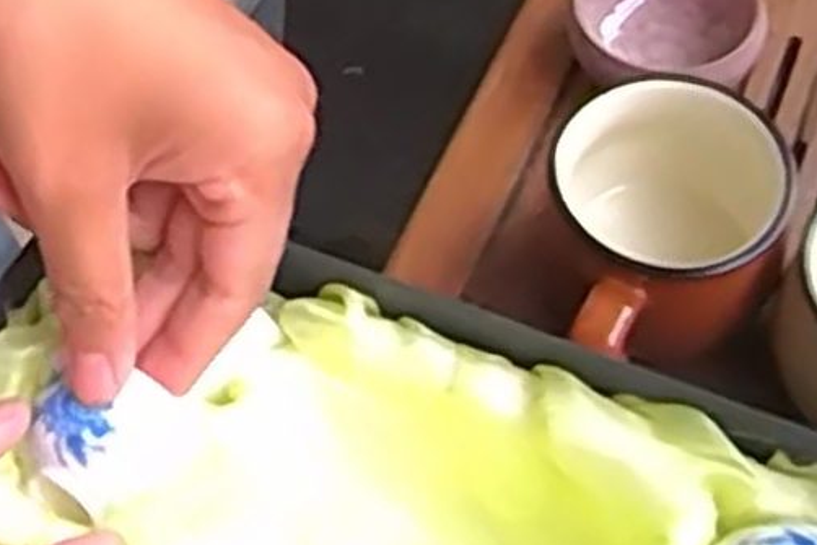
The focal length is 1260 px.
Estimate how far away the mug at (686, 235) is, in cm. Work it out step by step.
Edge pixels: (662, 73), (662, 363)
Physical span ~ 8.8 cm
Apparent span = 363 - 73 = 290 px
Distance from the camera = focal length * physical span / apparent span = 1260 * 8.8 / 290 = 38.2 cm
